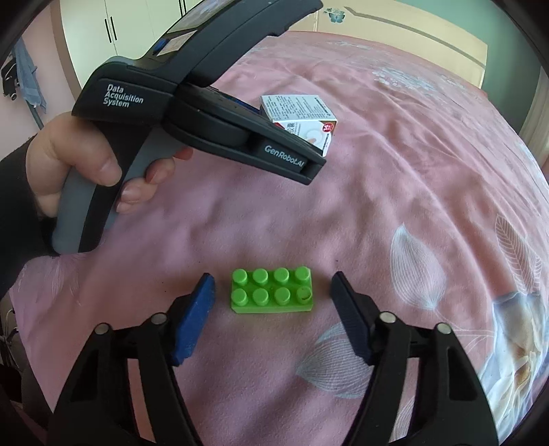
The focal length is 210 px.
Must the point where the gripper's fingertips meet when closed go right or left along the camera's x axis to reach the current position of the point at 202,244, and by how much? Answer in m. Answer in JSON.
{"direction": "left", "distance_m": 0.047}

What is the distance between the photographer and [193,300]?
0.283ft

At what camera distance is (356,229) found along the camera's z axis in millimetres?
135

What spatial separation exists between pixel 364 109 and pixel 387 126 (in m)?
0.048

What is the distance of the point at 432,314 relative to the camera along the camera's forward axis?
0.304ft

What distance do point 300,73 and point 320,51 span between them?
41.4 centimetres

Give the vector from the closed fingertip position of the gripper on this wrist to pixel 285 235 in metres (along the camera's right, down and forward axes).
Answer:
(0.008, -0.030, 0.008)

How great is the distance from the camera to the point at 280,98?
0.152 meters

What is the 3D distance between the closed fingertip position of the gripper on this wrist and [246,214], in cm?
5.1

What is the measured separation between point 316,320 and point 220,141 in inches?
3.91

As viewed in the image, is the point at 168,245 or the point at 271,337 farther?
the point at 168,245

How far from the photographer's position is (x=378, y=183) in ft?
0.523

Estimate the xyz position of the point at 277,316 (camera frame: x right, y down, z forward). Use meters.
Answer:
(0.003, 0.050, 0.108)

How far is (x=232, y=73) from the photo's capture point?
1.132ft

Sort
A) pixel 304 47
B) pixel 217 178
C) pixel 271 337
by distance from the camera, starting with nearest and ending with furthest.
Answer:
pixel 271 337 < pixel 217 178 < pixel 304 47

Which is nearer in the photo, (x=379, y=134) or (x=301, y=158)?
(x=301, y=158)

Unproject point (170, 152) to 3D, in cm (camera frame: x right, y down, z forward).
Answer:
(-6.1, -4.4, 11.2)

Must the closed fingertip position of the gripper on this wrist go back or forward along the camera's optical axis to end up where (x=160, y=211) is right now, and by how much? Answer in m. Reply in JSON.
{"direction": "forward", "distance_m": 0.021}

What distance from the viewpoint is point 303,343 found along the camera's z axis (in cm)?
9.7

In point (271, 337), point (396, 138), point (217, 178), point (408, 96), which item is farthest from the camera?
point (408, 96)

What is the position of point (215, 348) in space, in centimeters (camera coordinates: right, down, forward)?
(-3.1, 6.7, 9.7)

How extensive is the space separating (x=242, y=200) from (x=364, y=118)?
0.643 ft

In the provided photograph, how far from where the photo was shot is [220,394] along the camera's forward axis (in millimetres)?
80

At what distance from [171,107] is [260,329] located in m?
0.113

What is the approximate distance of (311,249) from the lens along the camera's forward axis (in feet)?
0.427

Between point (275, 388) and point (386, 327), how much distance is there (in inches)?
2.48
